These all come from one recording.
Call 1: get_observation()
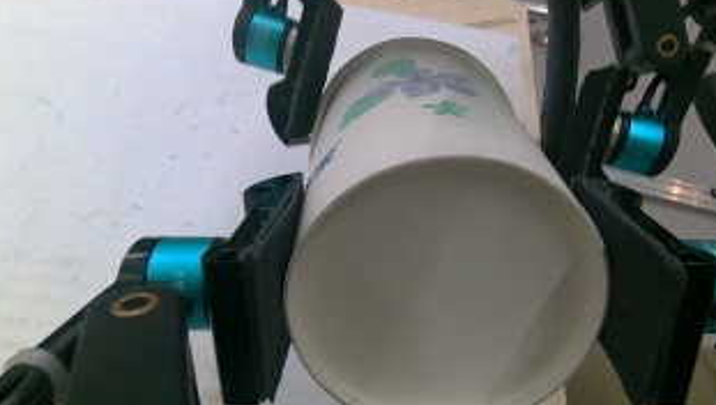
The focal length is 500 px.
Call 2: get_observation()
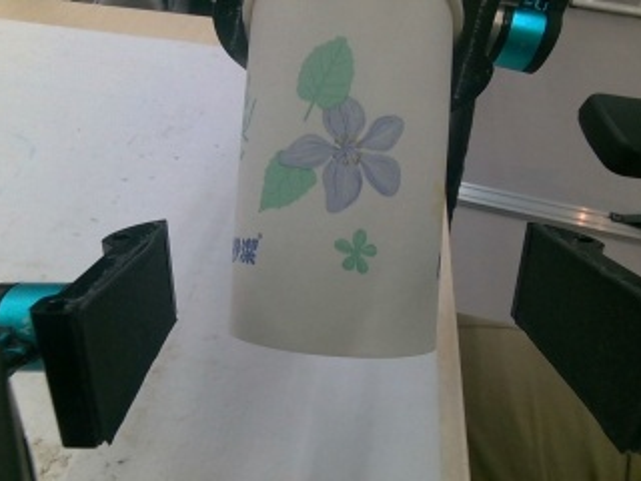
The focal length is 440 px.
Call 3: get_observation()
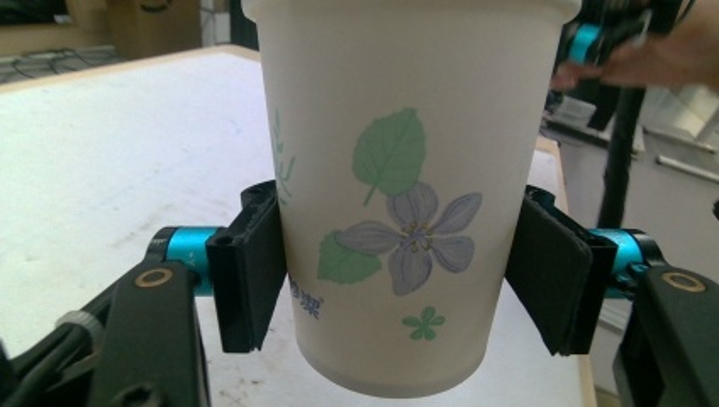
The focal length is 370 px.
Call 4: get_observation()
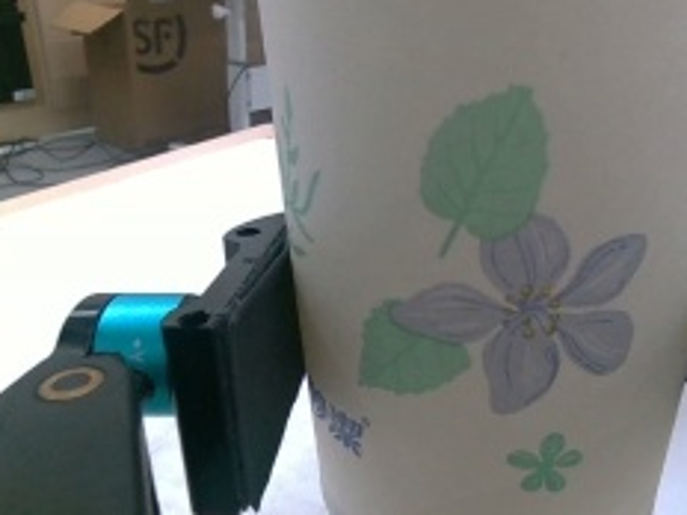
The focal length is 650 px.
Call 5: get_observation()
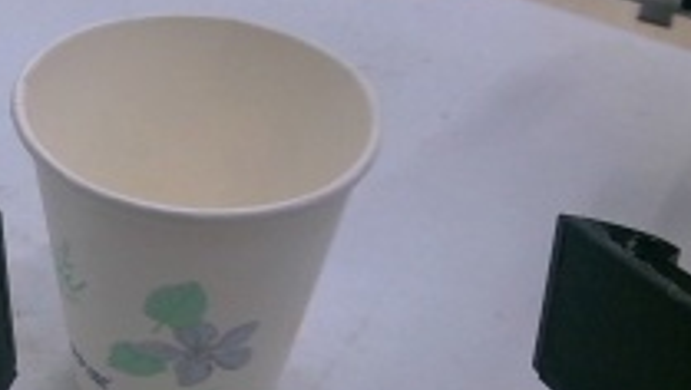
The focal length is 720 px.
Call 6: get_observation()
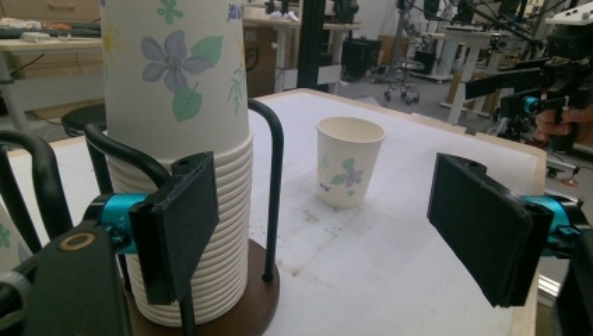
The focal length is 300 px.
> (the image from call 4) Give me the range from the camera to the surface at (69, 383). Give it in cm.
I'd say 7.2 centimeters.
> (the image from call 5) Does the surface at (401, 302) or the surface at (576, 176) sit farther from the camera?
I think the surface at (576, 176).
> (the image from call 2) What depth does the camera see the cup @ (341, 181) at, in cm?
Around 8.9 centimeters.
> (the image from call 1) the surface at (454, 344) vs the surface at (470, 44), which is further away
It would be the surface at (470, 44).
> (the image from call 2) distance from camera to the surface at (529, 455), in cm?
It's 30.9 centimeters away.
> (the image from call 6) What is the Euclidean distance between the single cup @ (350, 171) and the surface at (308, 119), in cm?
Straight line: 29.6 centimeters.
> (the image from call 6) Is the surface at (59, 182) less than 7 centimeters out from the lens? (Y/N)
N
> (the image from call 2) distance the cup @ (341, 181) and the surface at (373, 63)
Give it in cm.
About 2.5 centimeters.
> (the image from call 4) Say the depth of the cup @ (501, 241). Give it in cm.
The camera is 6.5 centimeters from the cup @ (501, 241).
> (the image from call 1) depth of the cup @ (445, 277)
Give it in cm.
Looks like 7.9 centimeters.
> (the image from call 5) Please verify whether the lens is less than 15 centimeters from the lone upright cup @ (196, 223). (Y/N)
Y
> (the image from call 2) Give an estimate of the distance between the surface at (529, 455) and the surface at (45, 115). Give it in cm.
I'd say 46.1 centimeters.
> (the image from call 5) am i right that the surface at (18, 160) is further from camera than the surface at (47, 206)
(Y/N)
Y
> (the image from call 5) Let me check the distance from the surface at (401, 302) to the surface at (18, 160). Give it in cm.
Looks like 14.0 centimeters.
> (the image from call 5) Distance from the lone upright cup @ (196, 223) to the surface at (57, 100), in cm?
~5.0 centimeters
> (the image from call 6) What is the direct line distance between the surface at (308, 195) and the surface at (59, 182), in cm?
I get 26.3 centimeters.
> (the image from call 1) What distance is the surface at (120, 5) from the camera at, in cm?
Roughly 43.0 centimeters from the viewpoint.
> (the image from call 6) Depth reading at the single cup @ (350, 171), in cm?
Maybe 29.3 centimeters.
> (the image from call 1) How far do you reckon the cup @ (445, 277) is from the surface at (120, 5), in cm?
My estimate is 44.6 centimeters.
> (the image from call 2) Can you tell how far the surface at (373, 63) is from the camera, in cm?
About 8.9 centimeters from the camera.
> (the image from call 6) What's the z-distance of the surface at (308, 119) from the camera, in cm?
Depth: 57.3 centimeters.
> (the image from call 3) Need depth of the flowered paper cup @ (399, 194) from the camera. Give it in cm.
It's about 6.8 centimeters away.
